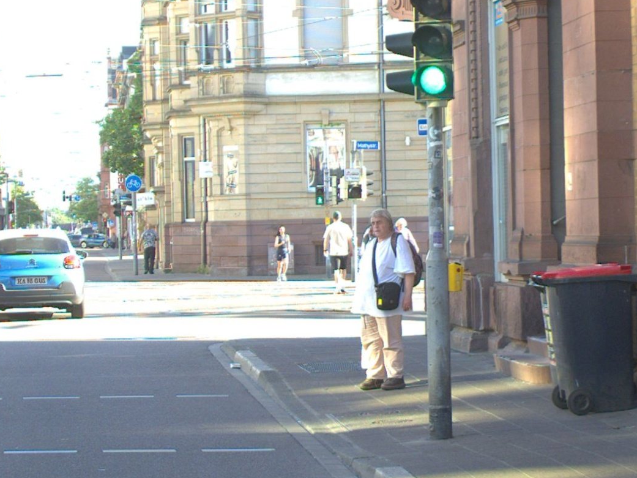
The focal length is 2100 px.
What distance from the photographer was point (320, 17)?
65.1m

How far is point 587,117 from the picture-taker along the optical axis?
1768 cm

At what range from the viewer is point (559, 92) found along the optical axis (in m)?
19.6

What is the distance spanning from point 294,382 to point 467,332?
566 centimetres

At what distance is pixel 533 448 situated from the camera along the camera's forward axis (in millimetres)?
14079

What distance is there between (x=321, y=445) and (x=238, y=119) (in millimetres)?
50683

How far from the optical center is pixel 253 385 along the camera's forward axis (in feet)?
67.2

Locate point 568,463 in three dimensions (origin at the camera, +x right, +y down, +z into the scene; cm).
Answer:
(154, 137, 1293)

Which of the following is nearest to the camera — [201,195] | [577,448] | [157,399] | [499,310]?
[577,448]

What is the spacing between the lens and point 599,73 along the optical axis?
1729 centimetres

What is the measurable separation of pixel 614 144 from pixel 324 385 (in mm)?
4222

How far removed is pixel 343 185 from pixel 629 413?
4773cm

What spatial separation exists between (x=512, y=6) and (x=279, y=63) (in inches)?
1699

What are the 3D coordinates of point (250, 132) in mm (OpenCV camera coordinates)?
(-2122, -3312, 65499)

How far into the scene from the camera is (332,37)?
65121 millimetres

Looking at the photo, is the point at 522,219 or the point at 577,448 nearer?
the point at 577,448

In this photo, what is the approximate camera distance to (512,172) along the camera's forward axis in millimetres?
22112

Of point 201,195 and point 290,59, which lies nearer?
point 290,59

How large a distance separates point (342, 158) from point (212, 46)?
539 cm

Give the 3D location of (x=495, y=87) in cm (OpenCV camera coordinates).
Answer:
(187, -158, 2216)

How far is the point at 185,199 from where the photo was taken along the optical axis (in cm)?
7989

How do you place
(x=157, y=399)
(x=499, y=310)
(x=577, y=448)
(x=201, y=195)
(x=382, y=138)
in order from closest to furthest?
(x=577, y=448) → (x=157, y=399) → (x=499, y=310) → (x=382, y=138) → (x=201, y=195)

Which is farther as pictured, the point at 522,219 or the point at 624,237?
the point at 522,219
